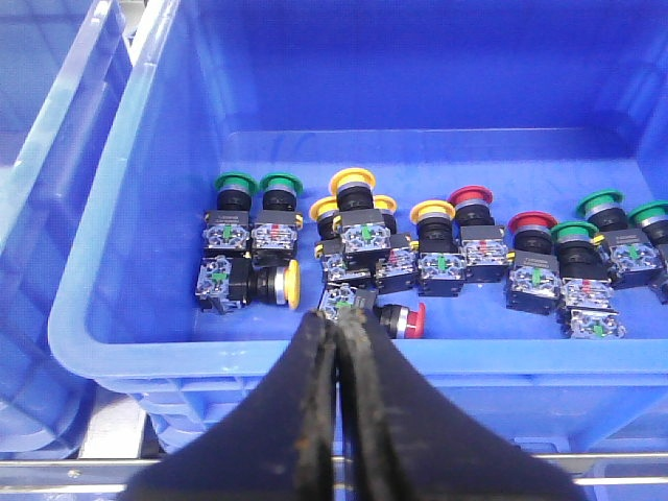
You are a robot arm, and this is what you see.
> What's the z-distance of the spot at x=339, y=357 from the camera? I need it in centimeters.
11.7 centimeters.
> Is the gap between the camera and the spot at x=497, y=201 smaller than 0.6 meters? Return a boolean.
True
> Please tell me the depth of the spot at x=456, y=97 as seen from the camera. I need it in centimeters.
48.7 centimeters.
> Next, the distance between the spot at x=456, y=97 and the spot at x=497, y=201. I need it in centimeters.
10.7 centimeters.
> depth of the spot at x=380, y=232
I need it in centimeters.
37.9 centimeters.
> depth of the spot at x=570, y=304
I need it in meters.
0.372 meters.
